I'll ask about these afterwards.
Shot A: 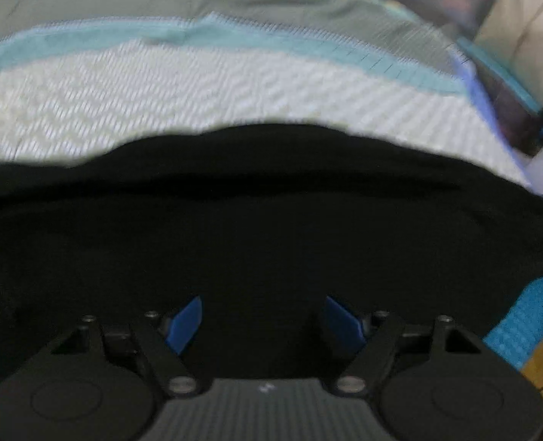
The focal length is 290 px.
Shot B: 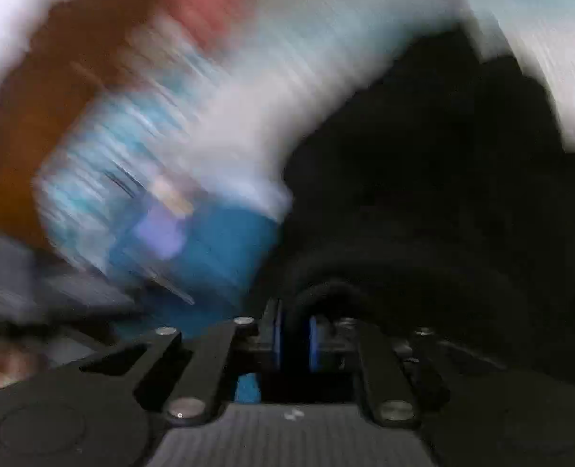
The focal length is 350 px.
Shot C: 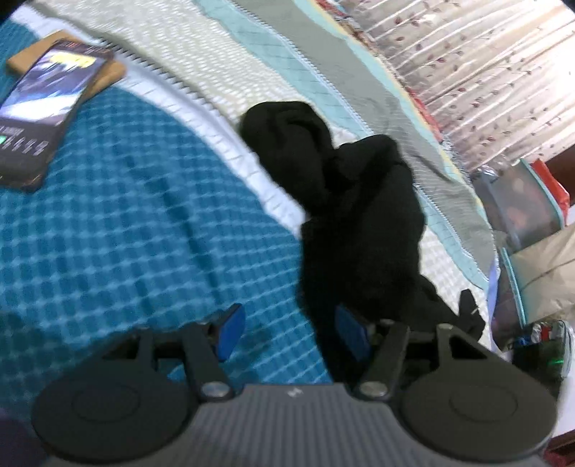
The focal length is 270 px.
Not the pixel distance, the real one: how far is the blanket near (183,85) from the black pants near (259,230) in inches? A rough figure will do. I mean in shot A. 9
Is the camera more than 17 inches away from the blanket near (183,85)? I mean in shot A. no
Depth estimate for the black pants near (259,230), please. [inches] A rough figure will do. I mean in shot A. 7
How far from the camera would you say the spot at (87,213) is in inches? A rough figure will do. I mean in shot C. 5
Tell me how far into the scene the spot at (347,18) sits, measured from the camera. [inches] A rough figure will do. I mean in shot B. 19
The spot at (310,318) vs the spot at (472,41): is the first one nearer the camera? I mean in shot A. yes
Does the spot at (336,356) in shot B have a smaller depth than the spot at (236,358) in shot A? yes
